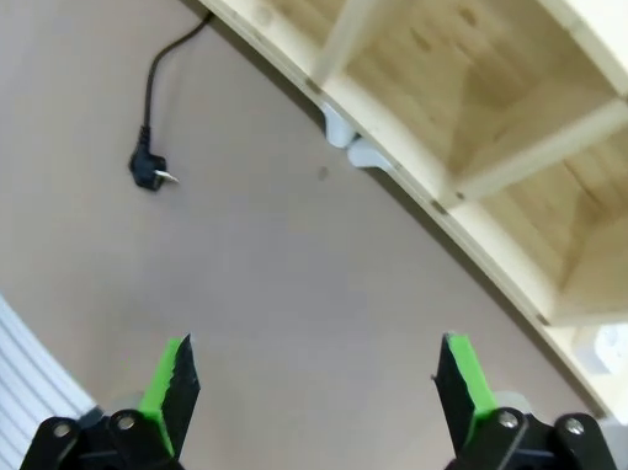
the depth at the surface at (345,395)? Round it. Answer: 18 inches
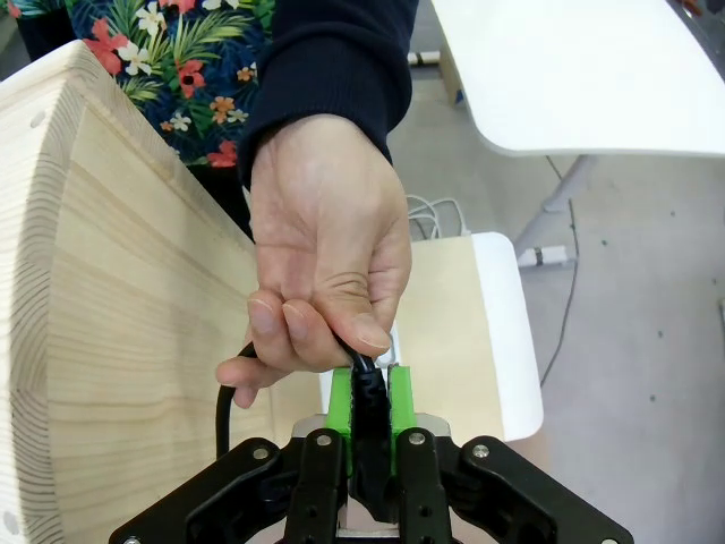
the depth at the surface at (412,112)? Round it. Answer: 63 inches
